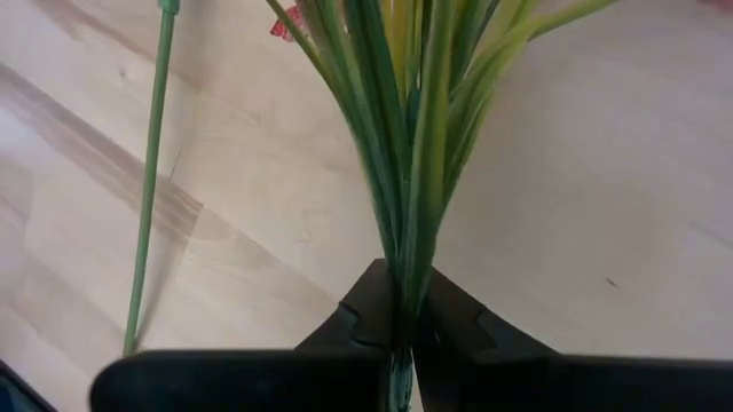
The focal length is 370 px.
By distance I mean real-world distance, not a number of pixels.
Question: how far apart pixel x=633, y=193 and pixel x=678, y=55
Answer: 4.2 centimetres

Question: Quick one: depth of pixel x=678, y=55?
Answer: 10.9 centimetres

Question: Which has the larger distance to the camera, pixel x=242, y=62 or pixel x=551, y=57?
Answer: pixel x=242, y=62

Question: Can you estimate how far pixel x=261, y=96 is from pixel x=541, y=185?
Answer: 11.3 centimetres

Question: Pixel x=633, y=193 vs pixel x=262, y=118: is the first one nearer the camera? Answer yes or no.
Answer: yes

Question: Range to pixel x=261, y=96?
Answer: 15.3 centimetres

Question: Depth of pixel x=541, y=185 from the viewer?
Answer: 12.7 centimetres

